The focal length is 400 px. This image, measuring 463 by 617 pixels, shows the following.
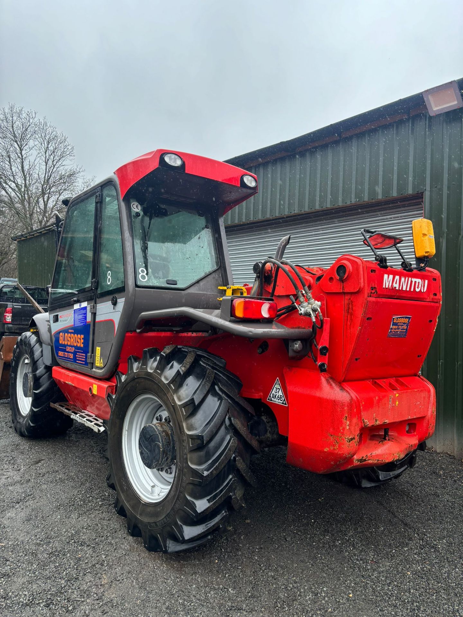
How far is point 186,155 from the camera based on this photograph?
2.91 meters

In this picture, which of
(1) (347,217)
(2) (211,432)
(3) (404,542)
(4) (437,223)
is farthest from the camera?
(1) (347,217)

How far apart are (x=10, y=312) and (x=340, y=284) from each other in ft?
22.1

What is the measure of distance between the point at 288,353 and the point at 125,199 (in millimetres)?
1816

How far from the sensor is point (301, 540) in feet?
8.71

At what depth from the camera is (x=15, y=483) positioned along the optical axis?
11.5 ft

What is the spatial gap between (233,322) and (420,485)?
2730 mm

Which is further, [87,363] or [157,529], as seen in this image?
[87,363]

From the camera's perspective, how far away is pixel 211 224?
3.69 m

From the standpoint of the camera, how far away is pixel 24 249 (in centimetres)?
1723

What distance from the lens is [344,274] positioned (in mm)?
2213

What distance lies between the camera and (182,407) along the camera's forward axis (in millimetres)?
2262

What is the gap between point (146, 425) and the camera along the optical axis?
2543 millimetres

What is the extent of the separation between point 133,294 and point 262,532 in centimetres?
192

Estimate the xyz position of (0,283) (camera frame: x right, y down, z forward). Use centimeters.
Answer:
(-589, -63, 1017)

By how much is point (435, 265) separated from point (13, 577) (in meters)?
5.02

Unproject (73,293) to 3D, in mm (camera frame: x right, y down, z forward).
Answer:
(-1525, -141, 3848)

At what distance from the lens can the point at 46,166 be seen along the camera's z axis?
24.9m

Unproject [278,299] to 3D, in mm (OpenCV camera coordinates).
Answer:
(313, -61, 2633)

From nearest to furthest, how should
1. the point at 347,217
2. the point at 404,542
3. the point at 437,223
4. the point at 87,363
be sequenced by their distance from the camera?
the point at 404,542
the point at 87,363
the point at 437,223
the point at 347,217

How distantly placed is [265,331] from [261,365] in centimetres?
57

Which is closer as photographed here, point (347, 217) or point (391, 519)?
point (391, 519)

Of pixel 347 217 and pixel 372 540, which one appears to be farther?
pixel 347 217
